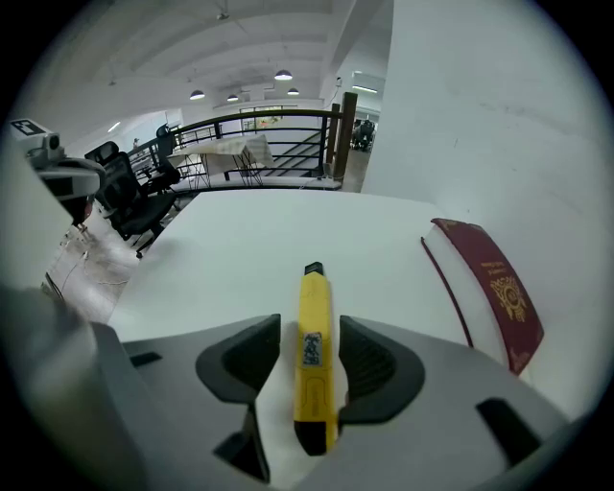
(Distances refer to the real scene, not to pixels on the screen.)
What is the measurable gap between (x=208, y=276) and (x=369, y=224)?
25.3 centimetres

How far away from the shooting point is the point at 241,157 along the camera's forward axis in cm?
137.1

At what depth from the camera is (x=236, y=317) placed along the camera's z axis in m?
0.13

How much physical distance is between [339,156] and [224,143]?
4.620 feet

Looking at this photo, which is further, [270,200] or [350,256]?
[270,200]

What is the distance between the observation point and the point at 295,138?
2.14 m

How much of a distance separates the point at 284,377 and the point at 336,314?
75mm

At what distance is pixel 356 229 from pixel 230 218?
217 millimetres

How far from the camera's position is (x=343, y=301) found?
14.5 centimetres

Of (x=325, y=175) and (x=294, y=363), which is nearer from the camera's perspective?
(x=294, y=363)

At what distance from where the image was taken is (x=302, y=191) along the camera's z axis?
31.3 centimetres

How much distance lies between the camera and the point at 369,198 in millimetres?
305

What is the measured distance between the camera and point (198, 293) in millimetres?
140

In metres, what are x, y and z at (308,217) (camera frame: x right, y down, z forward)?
(-0.002, -0.048, 0.244)

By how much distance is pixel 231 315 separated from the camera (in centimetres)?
12.9

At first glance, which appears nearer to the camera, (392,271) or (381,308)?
(381,308)

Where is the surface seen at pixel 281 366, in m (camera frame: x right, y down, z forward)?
(-0.024, 0.104, 0.101)

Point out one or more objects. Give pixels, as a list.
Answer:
- red book (492, 289)
- knife (313, 345)
